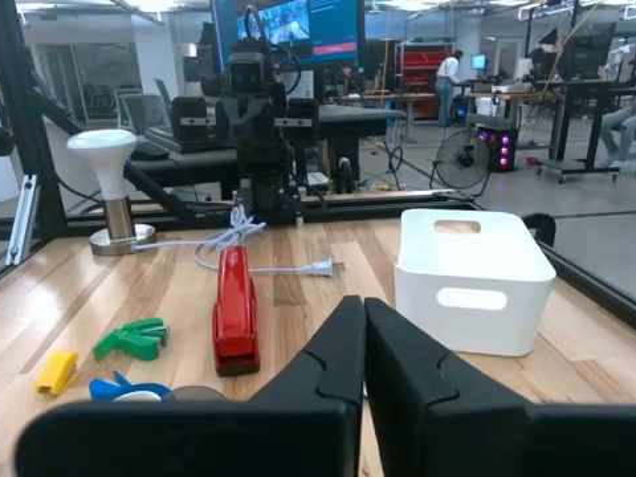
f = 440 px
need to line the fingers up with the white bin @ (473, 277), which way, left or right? right
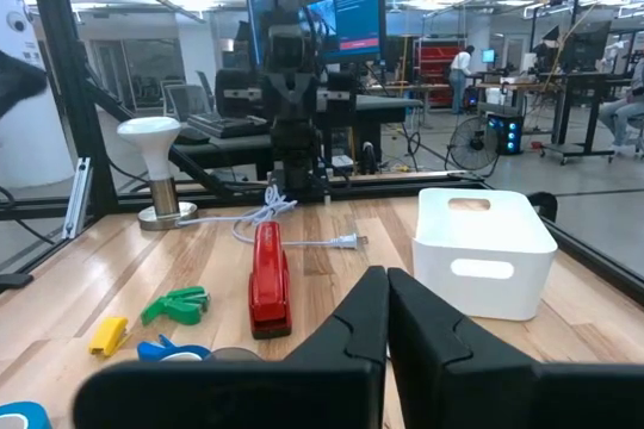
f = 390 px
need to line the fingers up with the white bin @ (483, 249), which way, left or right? right
